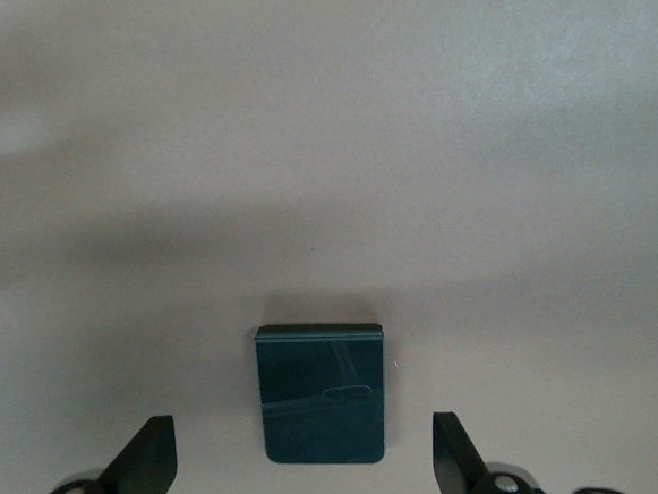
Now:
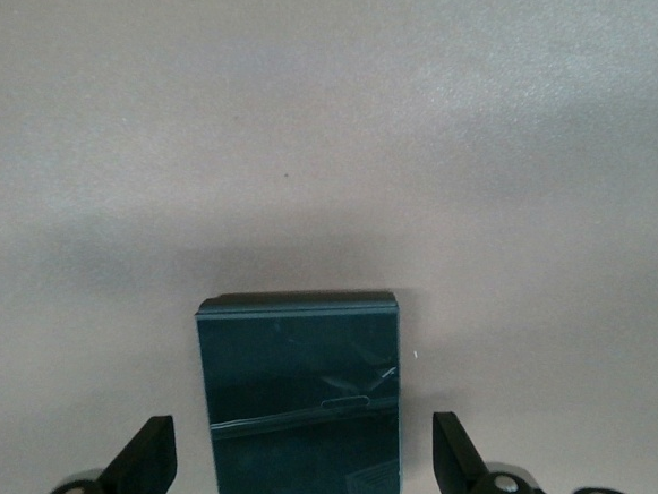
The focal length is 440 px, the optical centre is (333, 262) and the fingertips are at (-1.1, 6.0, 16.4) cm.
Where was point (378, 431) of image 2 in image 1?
[370, 413]
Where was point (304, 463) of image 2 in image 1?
[322, 433]
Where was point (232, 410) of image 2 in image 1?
[276, 397]
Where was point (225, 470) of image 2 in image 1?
[272, 437]
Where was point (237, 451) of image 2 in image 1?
[279, 425]
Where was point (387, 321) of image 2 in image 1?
[376, 344]
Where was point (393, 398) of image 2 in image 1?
[380, 392]
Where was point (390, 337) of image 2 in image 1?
[377, 354]
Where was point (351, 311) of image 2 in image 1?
[352, 338]
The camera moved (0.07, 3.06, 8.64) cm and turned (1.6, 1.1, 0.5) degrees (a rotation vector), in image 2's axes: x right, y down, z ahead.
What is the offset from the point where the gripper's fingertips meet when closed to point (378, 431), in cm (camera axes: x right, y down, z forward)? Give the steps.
In image 1: (370, 413)
Lens distortion: small
Corrected for the turn = (370, 413) rotated by (-1.6, -1.1, -0.5) degrees = (363, 426)
Shift in x = 363 - 378 = -15 px
Pixels from centre = 363 - 333 = 30 px
Depth = (focal length × move right - pixels from centre × move ahead) / shift = (440 × 0.07 - 30 × 8.64) / (-15) = (30.8 - 259.2) / (-15) = -228.4 / (-15) = 15.2 cm
Right of the camera = (x - centre x) × depth / focal length = (378 - 333) × 15.2 / 440 = 1.6 cm
Down from the camera = (y - centre y) × depth / focal length = (431 - 262) × 15.2 / 440 = 5.8 cm
From the fingertips = (right, down, depth) - fingertips = (1.6, 5.8, 15.2) - (-1.1, 6.0, 16.4) = (2.7, -0.2, -1.2) cm
Would the fingertips close on that exact spot? maybe
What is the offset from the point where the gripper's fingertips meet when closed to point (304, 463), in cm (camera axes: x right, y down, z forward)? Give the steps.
In image 1: (322, 433)
Lens distortion: small
Corrected for the turn = (322, 433) rotated by (-1.6, -1.1, -0.5) degrees = (315, 448)
Shift in y = 448 - 463 = -15 px
Pixels from centre = 448 - 262 = 186 px
Depth = (focal length × move down - pixels from centre × move ahead) / shift = (440 × 3.06 - 186 × 8.64) / (-15) = (1346.4 - 1607.04) / (-15) = -260.64 / (-15) = 17.4 cm
Right of the camera = (x - centre x) × depth / focal length = (304 - 333) × 17.4 / 440 = -1.1 cm
Down from the camera = (y - centre y) × depth / focal length = (463 - 262) × 17.4 / 440 = 7.9 cm
From the fingertips = (right, down, depth) - fingertips = (-1.1, 7.9, 17.4) - (-1.1, 6.0, 16.4) = (0.0, 1.9, 1.0) cm
Would the fingertips close on that exact spot? no
